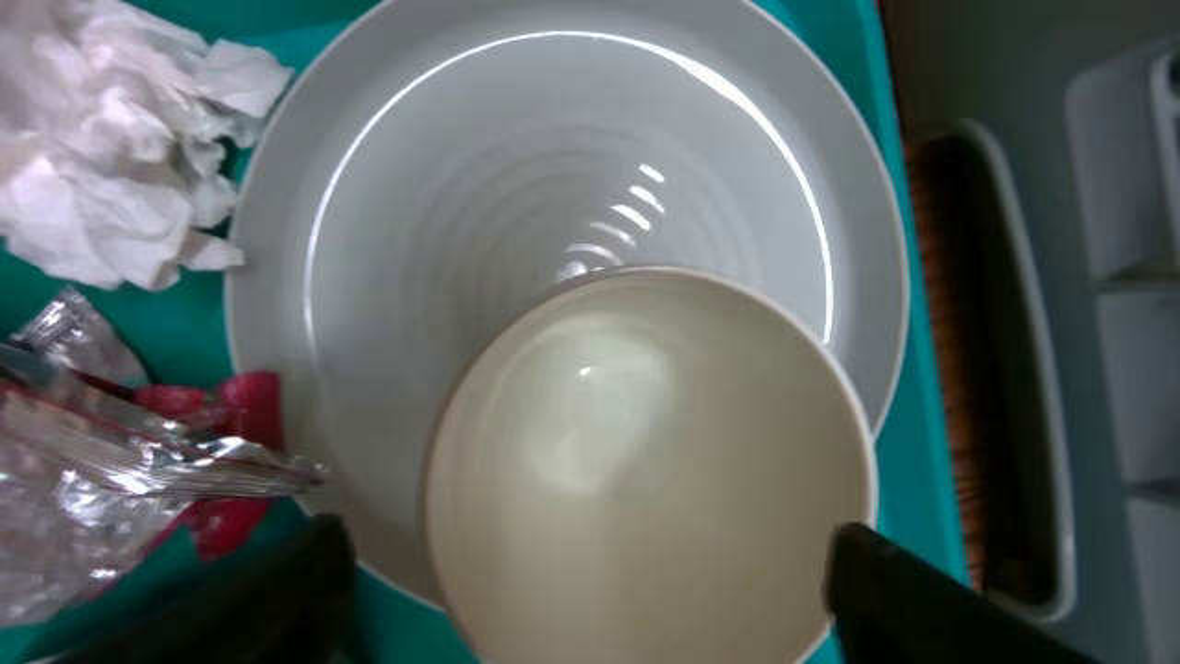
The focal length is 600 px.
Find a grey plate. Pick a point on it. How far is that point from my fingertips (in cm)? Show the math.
Where the fingertips would meet: at (585, 545), depth ≈ 9.5 cm
Grey plate: at (519, 144), depth ≈ 17.9 cm
Ahead = object depth − fingertip depth = 17.9 − 9.5 = 8.4 cm
Right of the fingertips ≈ -2.1 cm
Down from the fingertips ≈ -9.0 cm
Distance = √(ahead² + right² + down²) = √(8.4² + (-2.1)² + (-9.0)²) = 12.5 cm
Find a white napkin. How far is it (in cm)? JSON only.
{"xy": [124, 94], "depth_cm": 14.2}
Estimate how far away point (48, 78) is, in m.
0.14
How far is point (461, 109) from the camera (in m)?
0.18
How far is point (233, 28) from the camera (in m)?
0.17
